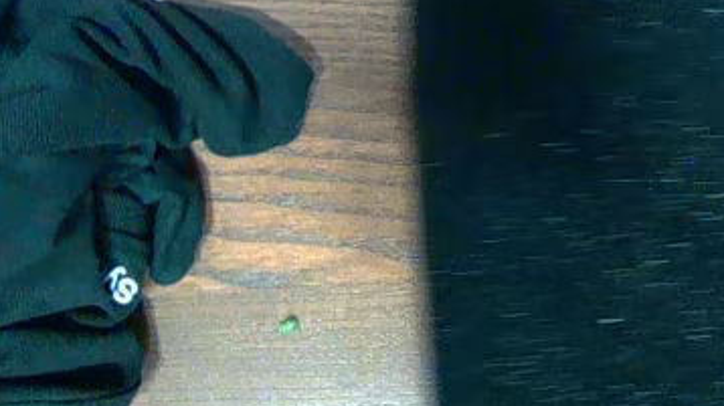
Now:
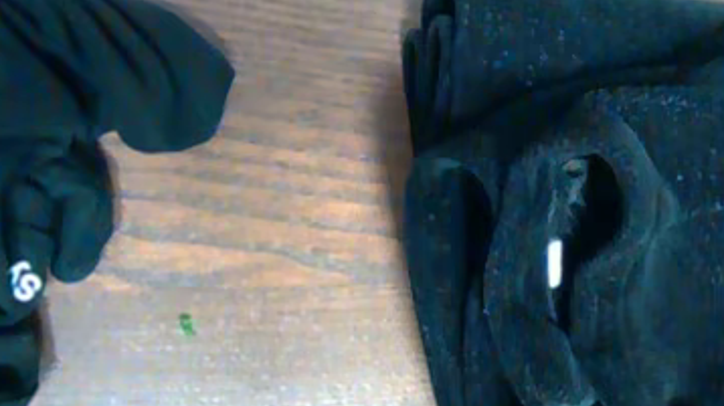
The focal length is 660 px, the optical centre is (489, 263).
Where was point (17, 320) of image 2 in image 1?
[117, 321]
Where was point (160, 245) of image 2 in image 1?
[250, 245]
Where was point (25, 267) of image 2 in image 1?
[121, 272]
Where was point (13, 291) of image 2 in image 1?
[112, 295]
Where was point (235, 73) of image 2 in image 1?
[314, 70]
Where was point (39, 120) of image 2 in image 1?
[119, 130]
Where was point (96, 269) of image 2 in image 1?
[190, 271]
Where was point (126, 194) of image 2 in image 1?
[217, 198]
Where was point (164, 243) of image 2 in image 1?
[254, 243]
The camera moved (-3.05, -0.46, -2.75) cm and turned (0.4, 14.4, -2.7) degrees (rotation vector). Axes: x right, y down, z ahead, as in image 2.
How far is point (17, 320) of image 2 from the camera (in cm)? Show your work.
Same point in image 1: (117, 321)
Lens distortion: small
Without the rotation = (117, 321) rotated by (-0.4, -14.4, 2.7) degrees = (-148, 312)
Parallax in x = -148 - 17 = -165 px
Pixels from centre = -148 - 489 = -637 px
Depth = (focal length * move right - pixels from centre * move ahead) / parallax = (660 * (-3.05) - (-637) * (-2.75)) / (-165) = (-2013 - 1751.75) / (-165) = -3764.75 / (-165) = 22.8 cm
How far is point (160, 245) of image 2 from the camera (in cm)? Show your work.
Same point in image 1: (250, 245)
Lens distortion: small
Without the rotation = (250, 245) rotated by (-0.4, -14.4, 2.7) degrees = (40, 230)
Parallax in x = 40 - 160 = -120 px
Pixels from centre = 40 - 489 = -449 px
Depth = (focal length * move right - pixels from centre * move ahead) / parallax = (660 * (-3.05) - (-449) * (-2.75)) / (-120) = (-2013 - 1234.75) / (-120) = -3247.75 / (-120) = 27.1 cm
